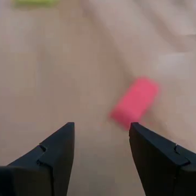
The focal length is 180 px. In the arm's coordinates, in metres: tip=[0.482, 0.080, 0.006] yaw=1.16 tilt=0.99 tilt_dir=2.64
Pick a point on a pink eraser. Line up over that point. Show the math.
Pink eraser: pixel (134, 102)
Spot straight below the gripper: (99, 139)
Offset right in the image ≈ 0.028 m
Offset up in the image ≈ 0.031 m
Image right, in the arm's axes = (cos(yaw), sin(yaw)) = (cos(1.16), sin(1.16)) = (0.399, 0.917)
Image up, in the arm's axes = (-sin(yaw), cos(yaw)) = (-0.917, 0.399)
Move = offset right × image right + offset up × image up = 0.028 × (0.399, 0.917) + 0.031 × (-0.917, 0.399) = (-0.017, 0.038) m
Goal = tip + move = (0.482, 0.080) + (-0.017, 0.038) = (0.465, 0.118) m
Distance to move = √((-0.017)² + 0.038²) = 0.042 m
Lined up already (within 0.02 m)? 0.042 ≥ 0.02, so no
